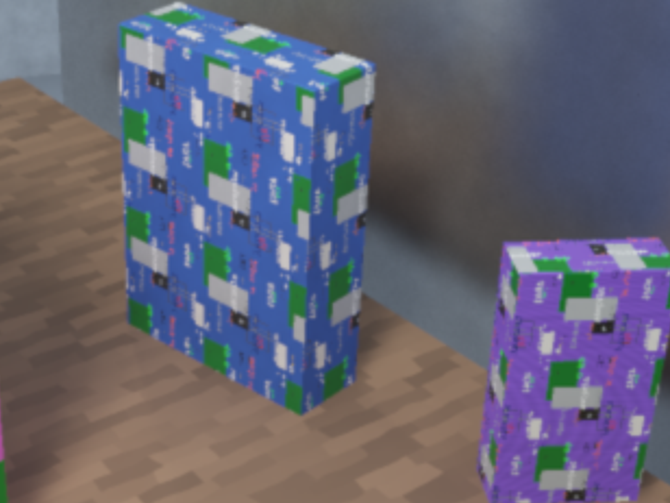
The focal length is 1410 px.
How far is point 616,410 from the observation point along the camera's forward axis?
2.767 ft

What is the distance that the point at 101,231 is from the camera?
1.145 m

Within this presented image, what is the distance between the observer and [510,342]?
0.812 m

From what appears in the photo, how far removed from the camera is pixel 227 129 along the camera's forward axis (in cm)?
88.1

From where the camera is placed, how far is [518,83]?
975 mm

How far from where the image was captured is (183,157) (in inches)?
36.10

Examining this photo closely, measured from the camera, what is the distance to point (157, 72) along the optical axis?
904 millimetres

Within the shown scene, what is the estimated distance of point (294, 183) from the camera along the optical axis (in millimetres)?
860
